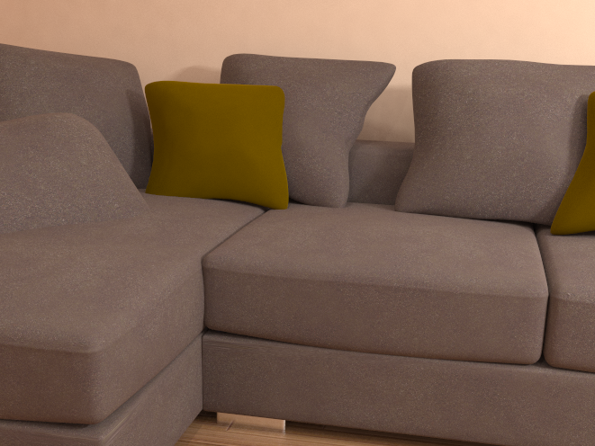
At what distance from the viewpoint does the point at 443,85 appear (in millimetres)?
2948

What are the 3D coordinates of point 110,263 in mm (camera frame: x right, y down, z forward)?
(-503, 109, 2172)

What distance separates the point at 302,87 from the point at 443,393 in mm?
1407

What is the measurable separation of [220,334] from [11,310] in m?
0.71

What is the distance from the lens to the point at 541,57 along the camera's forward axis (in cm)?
337

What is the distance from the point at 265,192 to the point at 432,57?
1042 mm

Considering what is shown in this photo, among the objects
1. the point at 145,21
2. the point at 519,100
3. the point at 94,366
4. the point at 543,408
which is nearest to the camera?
the point at 94,366

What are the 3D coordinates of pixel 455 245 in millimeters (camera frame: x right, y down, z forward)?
(484, 70, 2418)

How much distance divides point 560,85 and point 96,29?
2.13 meters

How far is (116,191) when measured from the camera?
8.69 ft

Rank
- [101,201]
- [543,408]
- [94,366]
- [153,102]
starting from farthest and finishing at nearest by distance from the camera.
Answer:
[153,102], [101,201], [543,408], [94,366]

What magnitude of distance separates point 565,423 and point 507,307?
0.38m

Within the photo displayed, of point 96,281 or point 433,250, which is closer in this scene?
point 96,281

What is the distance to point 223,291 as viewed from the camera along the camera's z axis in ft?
7.68

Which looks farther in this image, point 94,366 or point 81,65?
point 81,65

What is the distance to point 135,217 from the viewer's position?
2647 millimetres

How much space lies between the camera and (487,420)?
2245 millimetres

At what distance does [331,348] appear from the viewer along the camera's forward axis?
2.31 metres

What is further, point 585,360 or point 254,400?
point 254,400

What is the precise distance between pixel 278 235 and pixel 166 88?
0.93m

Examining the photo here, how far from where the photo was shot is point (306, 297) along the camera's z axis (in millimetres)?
2277

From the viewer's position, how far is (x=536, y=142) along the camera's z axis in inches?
108

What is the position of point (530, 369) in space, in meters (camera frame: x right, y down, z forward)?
(0.65, 0.41, 2.19)
